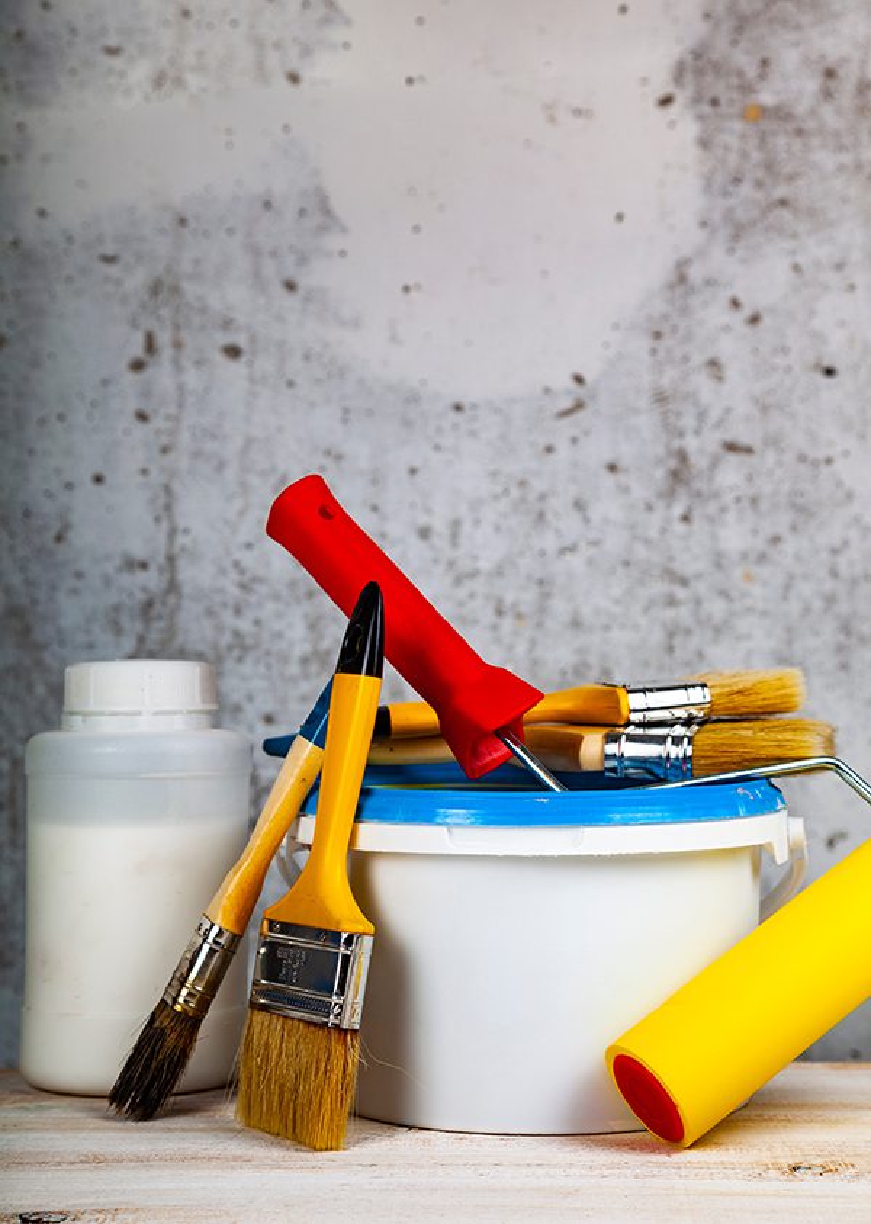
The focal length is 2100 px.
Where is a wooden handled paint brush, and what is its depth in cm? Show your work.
Location: (320, 931)
Edges: (289, 1136), (372, 582)
Size in the image = √((372 - 289)² + (1136 - 582)²) = 560 px
Real size ≈ 22.1 cm
Distance from the camera = focal length × real size / size in the image = 2100 × 22.1 / 560 = 82.9 cm
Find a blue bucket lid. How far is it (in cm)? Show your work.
Location: (546, 805)
Edges: (311, 796), (786, 805)
Size in the image = √((786 - 311)² + (805 - 796)²) = 475 px
Real size ≈ 19.0 cm
Distance from the camera = focal length × real size / size in the image = 2100 × 19.0 / 475 = 84.0 cm
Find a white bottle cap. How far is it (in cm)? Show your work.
Location: (140, 687)
Edges: (64, 688), (217, 686)
Size in the image = √((217 - 64)² + (688 - 686)²) = 153 px
Real size ≈ 6.8 cm
Distance from the camera = focal length × real size / size in the image = 2100 × 6.8 / 153 = 93.3 cm
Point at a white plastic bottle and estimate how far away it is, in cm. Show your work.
Location: (125, 868)
Edges: (99, 1095), (151, 664)
Size in the image = √((151 - 99)² + (1095 - 664)²) = 434 px
Real size ≈ 19.1 cm
Distance from the camera = focal length × real size / size in the image = 2100 × 19.1 / 434 = 92.4 cm
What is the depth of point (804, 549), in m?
1.110
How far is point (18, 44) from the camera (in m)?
1.124
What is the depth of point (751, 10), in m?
1.126
